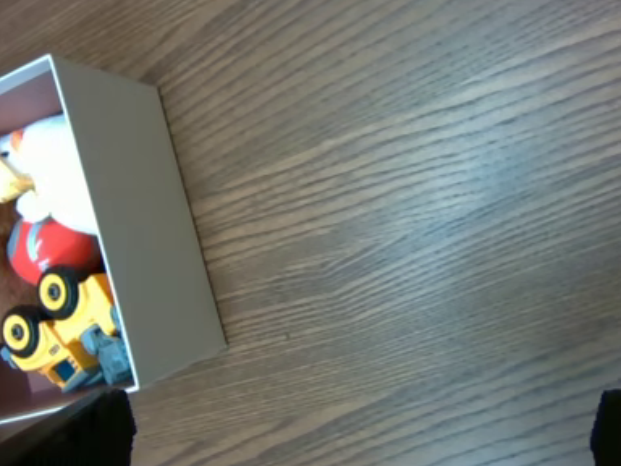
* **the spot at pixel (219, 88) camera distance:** 36.8 cm
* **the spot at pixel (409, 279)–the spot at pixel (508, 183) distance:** 8.3 cm
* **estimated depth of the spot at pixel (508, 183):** 29.9 cm
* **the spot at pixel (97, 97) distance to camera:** 32.4 cm
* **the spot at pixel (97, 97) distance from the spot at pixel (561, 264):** 29.0 cm
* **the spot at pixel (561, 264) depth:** 29.0 cm
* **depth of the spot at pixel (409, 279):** 32.4 cm
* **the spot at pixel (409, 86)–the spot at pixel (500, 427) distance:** 21.4 cm
